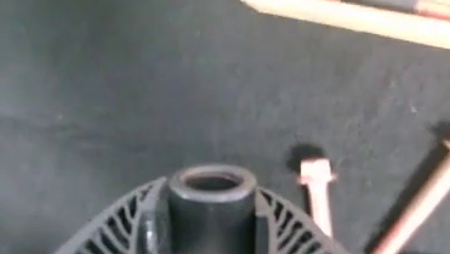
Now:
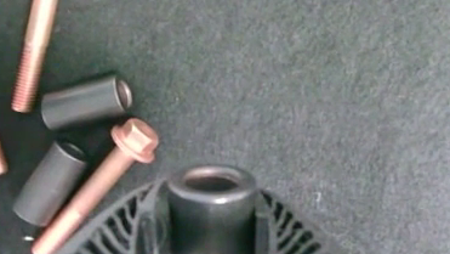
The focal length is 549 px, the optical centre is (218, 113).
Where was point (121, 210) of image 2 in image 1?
on the gripper
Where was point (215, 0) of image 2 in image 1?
out of view
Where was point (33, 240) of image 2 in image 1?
out of view
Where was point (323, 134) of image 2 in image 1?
out of view
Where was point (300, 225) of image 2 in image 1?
on the gripper
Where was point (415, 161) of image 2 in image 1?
out of view
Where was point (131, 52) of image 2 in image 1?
out of view
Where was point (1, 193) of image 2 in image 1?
out of view
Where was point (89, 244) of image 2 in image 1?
on the gripper
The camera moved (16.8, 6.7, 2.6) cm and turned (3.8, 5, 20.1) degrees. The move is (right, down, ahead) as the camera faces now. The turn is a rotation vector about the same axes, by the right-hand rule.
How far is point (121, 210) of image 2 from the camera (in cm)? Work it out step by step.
Same point in image 1: it moves with the camera, so can't triangulate
Depth: about 12.0 cm
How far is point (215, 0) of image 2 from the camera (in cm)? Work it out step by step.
Same point in image 1: out of view, so can't triangulate
Depth: about 23.8 cm
